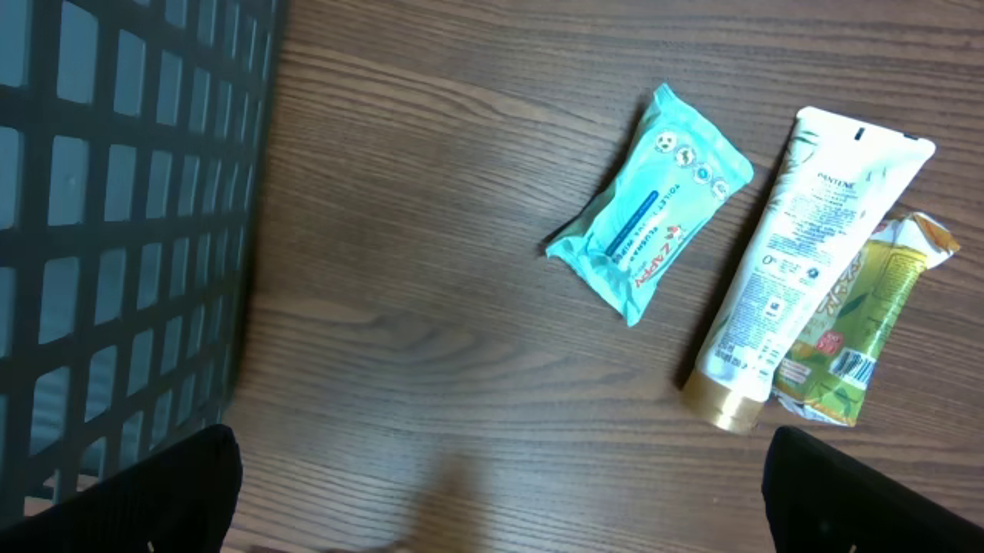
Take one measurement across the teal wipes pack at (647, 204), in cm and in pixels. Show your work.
Real size ≈ 12.3 cm
Opposite edges: (587, 281), (711, 125)
Apparent size = sqrt((711 - 587)^2 + (281 - 125)^2) = 199 px
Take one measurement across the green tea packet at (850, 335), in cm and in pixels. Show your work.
Real size ≈ 14.0 cm
Opposite edges: (803, 416), (923, 214)
Apparent size = sqrt((923 - 803)^2 + (416 - 214)^2) = 235 px
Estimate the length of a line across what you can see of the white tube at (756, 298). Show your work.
Real size ≈ 21.0 cm
Opposite edges: (688, 403), (871, 124)
Apparent size = sqrt((871 - 688)^2 + (403 - 124)^2) = 334 px
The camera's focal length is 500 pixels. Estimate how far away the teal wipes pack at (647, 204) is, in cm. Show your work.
Distance from the camera = focal length * real size / apparent size = 500 * 12.3 / 199 = 30.9 cm
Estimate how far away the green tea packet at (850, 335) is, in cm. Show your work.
Distance from the camera = focal length * real size / apparent size = 500 * 14.0 / 235 = 29.8 cm
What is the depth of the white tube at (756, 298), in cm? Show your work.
Distance from the camera = focal length * real size / apparent size = 500 * 21.0 / 334 = 31.4 cm
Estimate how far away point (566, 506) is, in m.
0.372
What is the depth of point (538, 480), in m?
0.369
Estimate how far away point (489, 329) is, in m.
0.351
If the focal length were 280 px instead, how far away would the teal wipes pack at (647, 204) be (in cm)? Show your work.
Distance from the camera = focal length * real size / apparent size = 280 * 12.3 / 199 = 17.3 cm
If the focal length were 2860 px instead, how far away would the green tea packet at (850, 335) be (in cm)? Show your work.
Distance from the camera = focal length * real size / apparent size = 2860 * 14.0 / 235 = 170.4 cm
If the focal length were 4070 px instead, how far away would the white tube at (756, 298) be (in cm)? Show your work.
Distance from the camera = focal length * real size / apparent size = 4070 * 21.0 / 334 = 255.9 cm
